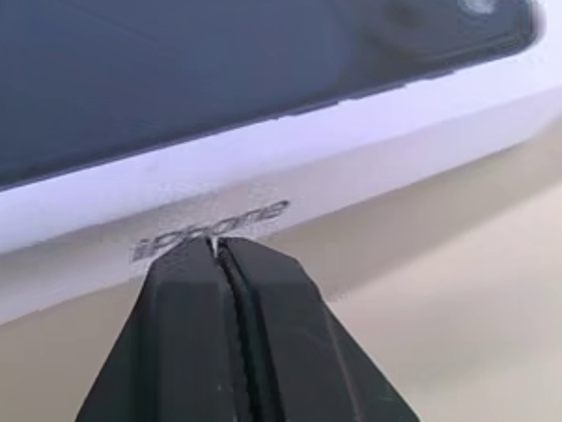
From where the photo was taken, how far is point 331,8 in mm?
129

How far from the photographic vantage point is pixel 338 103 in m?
0.120

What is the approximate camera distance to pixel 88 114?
100mm

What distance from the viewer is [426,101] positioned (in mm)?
130

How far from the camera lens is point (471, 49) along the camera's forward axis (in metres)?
0.140

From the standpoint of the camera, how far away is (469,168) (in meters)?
0.163

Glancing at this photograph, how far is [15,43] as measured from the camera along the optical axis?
10.0 centimetres

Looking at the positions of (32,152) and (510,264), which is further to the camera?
(510,264)

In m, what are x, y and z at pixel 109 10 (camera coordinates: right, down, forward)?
(-0.026, -0.030, 0.109)

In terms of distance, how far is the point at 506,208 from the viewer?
0.163 metres

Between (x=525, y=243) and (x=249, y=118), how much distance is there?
0.250ft

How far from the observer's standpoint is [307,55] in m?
0.122

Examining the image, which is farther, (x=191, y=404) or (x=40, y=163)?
(x=40, y=163)

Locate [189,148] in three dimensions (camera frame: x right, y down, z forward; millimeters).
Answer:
(-13, -9, 105)

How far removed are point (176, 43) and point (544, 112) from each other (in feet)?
0.275

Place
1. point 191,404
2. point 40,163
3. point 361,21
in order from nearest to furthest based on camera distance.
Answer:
1. point 191,404
2. point 40,163
3. point 361,21

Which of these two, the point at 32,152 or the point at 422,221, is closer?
the point at 32,152

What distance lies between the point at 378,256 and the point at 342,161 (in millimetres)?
32

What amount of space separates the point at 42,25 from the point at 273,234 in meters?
0.059

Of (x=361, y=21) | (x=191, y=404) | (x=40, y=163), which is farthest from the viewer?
(x=361, y=21)

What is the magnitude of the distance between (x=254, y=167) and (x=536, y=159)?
8.4cm

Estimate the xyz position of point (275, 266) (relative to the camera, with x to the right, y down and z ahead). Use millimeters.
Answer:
(-1, 6, 83)

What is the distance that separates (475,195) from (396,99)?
43mm
